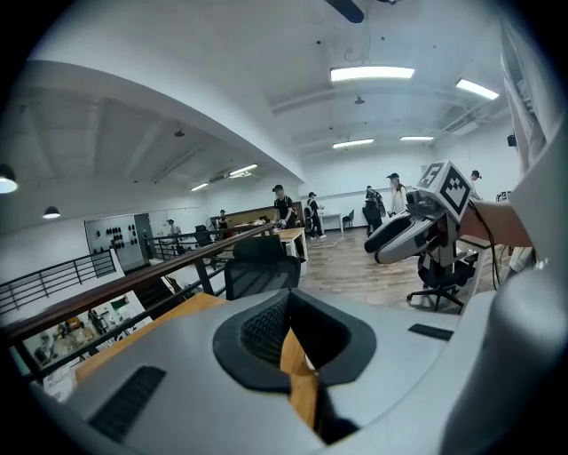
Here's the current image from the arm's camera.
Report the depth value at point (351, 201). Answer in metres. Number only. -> 4.39
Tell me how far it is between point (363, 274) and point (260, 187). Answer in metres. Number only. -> 4.52
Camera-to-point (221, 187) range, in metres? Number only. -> 5.46
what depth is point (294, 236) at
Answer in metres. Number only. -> 2.06
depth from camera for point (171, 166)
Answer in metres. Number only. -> 3.34
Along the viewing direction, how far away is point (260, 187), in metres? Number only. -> 5.11
